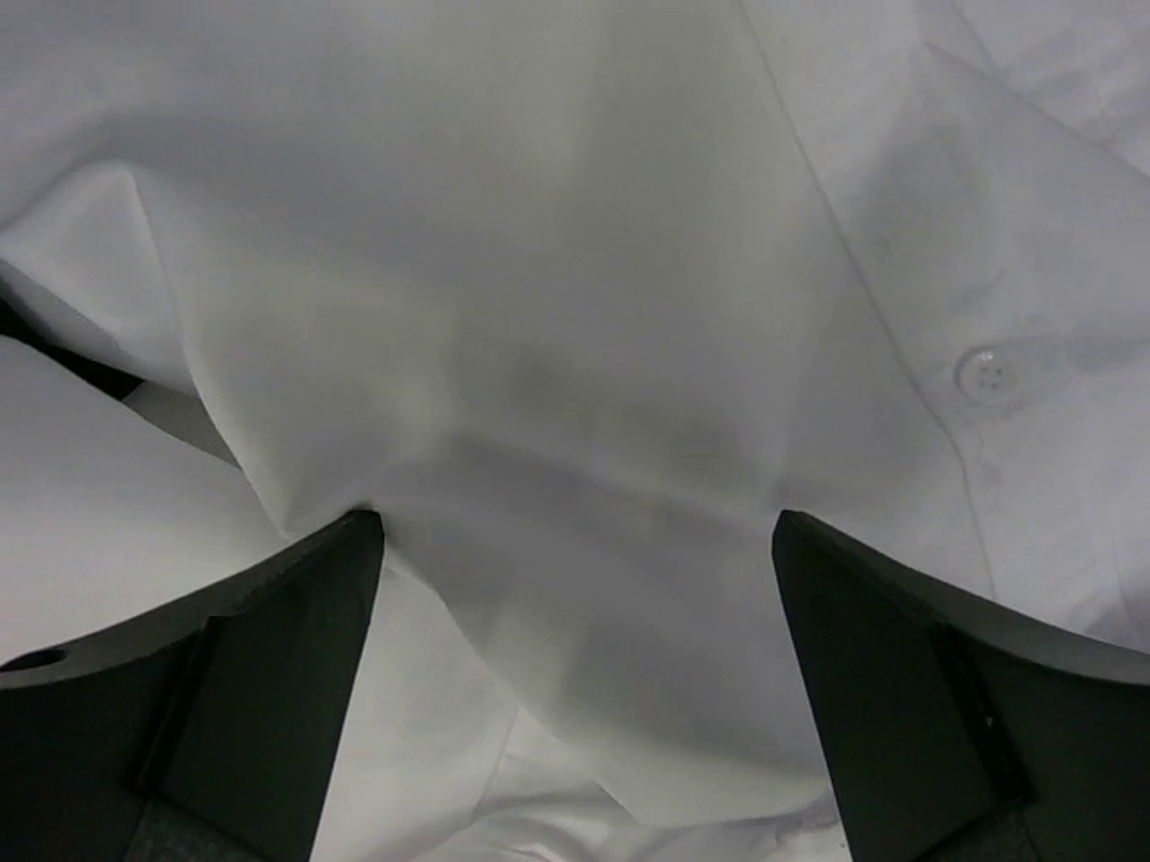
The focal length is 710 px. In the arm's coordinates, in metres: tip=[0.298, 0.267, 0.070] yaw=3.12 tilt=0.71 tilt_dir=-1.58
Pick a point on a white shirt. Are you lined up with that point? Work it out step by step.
White shirt: pixel (584, 286)
Going straight down, the gripper lands at: (574, 521)
Error right in the image ~ 0.003 m
Error up in the image ~ 0.051 m
Image right, in the arm's axes = (cos(yaw), sin(yaw)) = (cos(3.12), sin(3.12)) = (-1.000, 0.022)
Image up, in the arm's axes = (-sin(yaw), cos(yaw)) = (-0.022, -1.000)
Move = error right * image right + error up * image up = 0.003 * (-1.000, 0.022) + 0.051 * (-0.022, -1.000) = (-0.004, -0.051) m
Goal = tip + move = (0.298, 0.267) + (-0.004, -0.051) = (0.294, 0.216) m
Length of the move = sqrt((-0.004)**2 + (-0.051)**2) = 0.051 m
Lined up (within 0.02 m)? 0.051 >= 0.02, so no
